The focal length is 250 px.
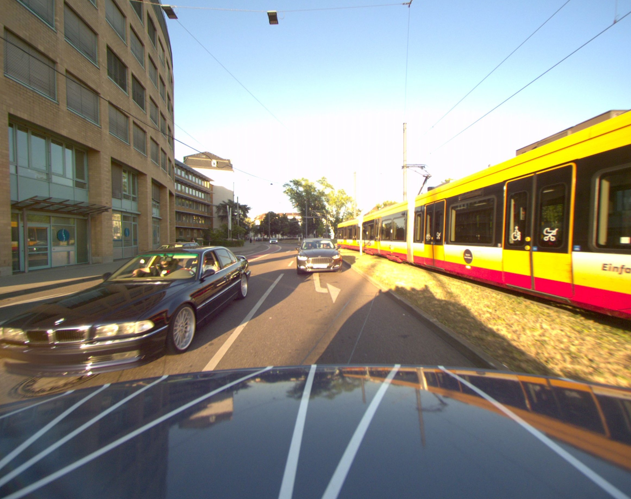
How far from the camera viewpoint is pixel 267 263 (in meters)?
16.4

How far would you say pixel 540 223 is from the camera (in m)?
4.84

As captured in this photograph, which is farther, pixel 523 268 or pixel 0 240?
pixel 0 240

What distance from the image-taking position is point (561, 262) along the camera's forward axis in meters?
4.38

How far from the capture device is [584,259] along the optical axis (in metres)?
4.05

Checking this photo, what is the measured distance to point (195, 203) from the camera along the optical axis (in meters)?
55.5

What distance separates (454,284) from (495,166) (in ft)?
12.6

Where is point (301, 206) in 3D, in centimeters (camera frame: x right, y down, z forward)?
(-446, -1334, 7537)

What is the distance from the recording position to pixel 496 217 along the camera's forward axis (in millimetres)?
5849

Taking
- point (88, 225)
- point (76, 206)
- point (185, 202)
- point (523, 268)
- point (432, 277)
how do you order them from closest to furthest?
point (523, 268)
point (432, 277)
point (76, 206)
point (88, 225)
point (185, 202)

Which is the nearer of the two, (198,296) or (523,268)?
(198,296)

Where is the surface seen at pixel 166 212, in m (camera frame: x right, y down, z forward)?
(-15.51, -3.84, 25.46)

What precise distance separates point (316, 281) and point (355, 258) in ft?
26.9

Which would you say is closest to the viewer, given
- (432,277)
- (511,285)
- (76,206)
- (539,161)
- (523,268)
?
(539,161)

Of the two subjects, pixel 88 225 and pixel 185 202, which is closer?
pixel 88 225

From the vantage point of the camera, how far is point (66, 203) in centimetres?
1172

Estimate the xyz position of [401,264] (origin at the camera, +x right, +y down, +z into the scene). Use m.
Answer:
(4.77, 0.81, 13.87)

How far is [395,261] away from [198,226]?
53.5 metres

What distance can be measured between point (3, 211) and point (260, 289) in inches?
452

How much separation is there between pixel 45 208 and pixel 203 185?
51203mm

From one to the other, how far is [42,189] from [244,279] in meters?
13.5

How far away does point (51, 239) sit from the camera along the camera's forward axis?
12.5 metres

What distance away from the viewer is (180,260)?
452 cm
